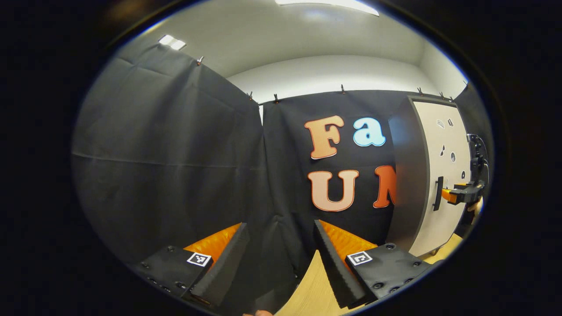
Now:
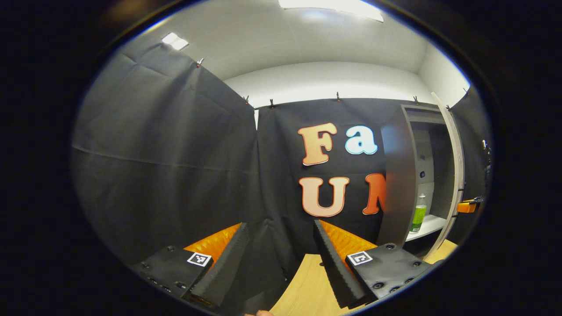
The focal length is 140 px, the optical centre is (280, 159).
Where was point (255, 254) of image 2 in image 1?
[266, 251]
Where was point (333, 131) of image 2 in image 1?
[340, 123]
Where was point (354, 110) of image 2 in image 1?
[360, 102]
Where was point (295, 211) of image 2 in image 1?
[304, 207]
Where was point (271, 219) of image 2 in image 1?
[280, 215]
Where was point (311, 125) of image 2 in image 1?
[317, 118]
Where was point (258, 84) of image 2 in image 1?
[262, 79]
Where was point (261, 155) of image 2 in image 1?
[269, 151]
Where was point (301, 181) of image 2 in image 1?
[310, 175]
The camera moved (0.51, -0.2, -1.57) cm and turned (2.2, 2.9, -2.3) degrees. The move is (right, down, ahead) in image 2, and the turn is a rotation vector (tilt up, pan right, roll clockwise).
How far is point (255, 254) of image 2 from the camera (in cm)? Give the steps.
Same point in image 1: (266, 251)
Lens distortion: too large to triangulate
Depth by eye ~ 70.3 cm
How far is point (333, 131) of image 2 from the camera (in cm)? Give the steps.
Same point in image 1: (340, 123)
Lens distortion: too large to triangulate
Depth by eye ~ 95.5 cm
